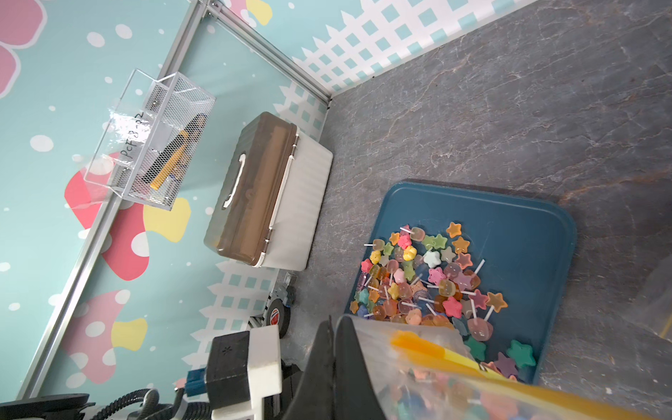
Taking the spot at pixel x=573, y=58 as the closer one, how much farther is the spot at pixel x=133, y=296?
Around 10.1 inches, I think.
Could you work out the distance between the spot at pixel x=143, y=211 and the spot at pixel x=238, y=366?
roughly 23.2 inches
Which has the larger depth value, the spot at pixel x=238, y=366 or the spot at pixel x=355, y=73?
Probably the spot at pixel x=355, y=73.
